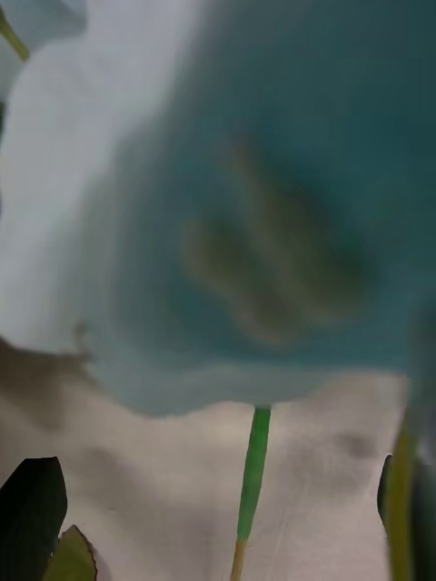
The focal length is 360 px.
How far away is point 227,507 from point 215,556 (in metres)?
0.020

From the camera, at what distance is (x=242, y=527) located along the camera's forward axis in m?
0.116

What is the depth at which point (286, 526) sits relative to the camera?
114 millimetres

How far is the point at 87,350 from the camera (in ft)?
0.346

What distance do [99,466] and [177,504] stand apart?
0.028 meters

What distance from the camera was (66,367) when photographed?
0.109 metres

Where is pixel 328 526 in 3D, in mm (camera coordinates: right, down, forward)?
(37, 75, 112)

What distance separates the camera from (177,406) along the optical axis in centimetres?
10.7

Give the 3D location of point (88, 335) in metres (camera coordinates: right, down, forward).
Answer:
(-0.036, 0.012, 0.102)

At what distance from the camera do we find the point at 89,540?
12.2 centimetres

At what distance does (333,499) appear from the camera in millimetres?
110

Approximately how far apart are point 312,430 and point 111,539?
0.080m

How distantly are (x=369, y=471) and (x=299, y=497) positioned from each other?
23 millimetres

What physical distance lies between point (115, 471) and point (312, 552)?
0.069 metres

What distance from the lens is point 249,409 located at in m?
0.106

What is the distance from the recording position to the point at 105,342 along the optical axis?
0.101 m

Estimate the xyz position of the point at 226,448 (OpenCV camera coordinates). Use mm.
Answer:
(4, 49, 110)
